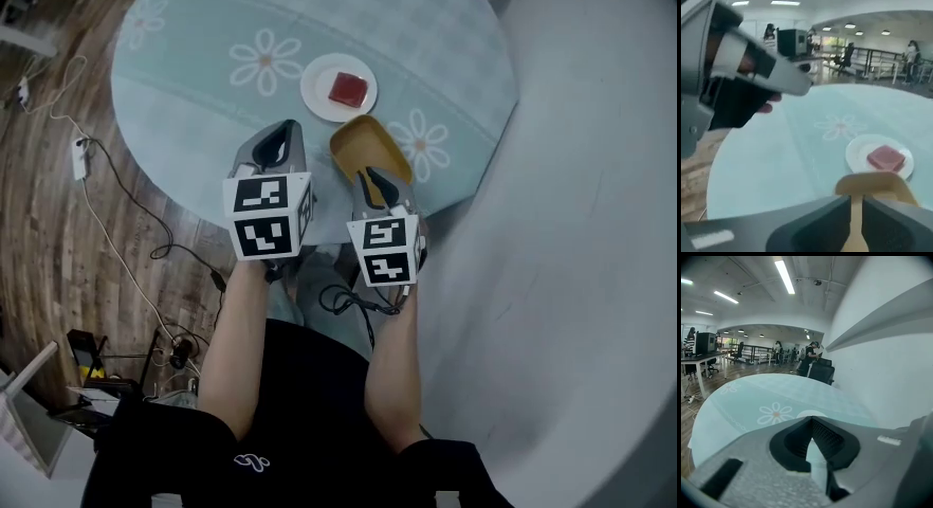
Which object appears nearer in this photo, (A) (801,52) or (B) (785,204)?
(B) (785,204)

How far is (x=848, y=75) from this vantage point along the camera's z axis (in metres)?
4.322

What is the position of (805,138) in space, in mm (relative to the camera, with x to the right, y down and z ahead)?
(-5, 33, 373)

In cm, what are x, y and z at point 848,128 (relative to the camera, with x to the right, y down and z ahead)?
(11.9, 0.8, 38.7)

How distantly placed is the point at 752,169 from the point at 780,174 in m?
0.068

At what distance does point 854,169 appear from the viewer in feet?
0.826

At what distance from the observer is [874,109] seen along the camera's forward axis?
0.479 m

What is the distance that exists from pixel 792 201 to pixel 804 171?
0.221ft

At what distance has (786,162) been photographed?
1.002ft

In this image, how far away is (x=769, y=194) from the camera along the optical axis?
243 mm

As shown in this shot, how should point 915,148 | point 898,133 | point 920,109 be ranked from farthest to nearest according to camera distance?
point 920,109 → point 898,133 → point 915,148

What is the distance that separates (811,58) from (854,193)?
7.758 ft

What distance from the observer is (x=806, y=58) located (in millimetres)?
2168

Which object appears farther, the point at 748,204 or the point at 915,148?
the point at 915,148

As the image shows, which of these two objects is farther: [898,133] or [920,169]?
[898,133]

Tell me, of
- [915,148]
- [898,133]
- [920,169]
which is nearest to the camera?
[920,169]

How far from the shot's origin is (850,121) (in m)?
0.422

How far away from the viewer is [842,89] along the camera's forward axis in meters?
0.720

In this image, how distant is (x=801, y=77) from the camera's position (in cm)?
15.0

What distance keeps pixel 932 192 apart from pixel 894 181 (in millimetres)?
95

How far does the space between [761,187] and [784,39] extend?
7.848 ft

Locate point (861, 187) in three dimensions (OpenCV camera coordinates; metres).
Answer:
(0.085, 0.104, 0.198)

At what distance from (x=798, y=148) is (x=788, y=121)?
14.6 cm
